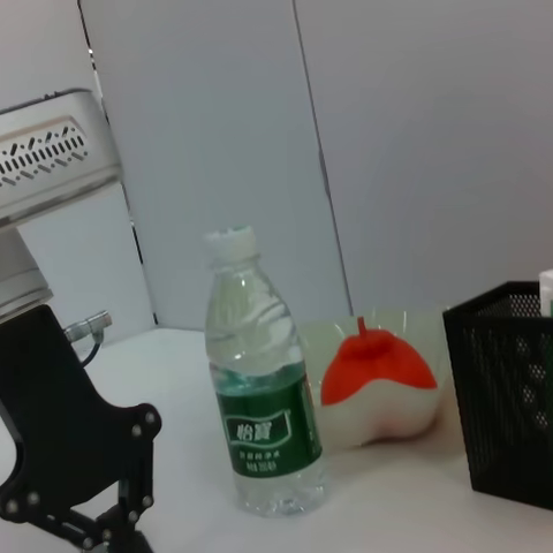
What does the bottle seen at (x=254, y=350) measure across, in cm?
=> 5.7cm
